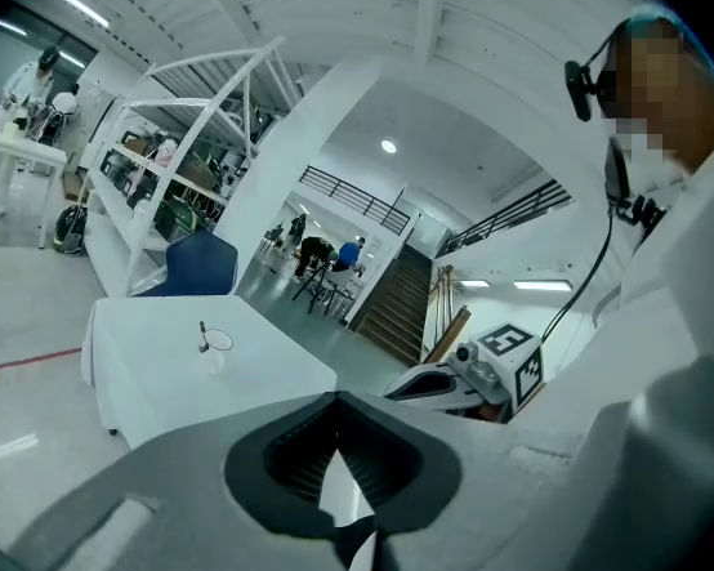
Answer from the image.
Estimate the distance between the camera and the spot at pixel (205,366). I need it in centimeters. No need to be exact. Digits only. 38
Depth-wise, how much farther is the blue chair at (199,263) than the spot at pixel (267,344)? I need it in centimeters. No need to be exact. Digits only. 24
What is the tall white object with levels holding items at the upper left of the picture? A storage shelf
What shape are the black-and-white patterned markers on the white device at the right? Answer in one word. Square
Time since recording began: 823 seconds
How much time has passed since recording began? 823 seconds have passed since recording began.
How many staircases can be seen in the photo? There is one staircase.
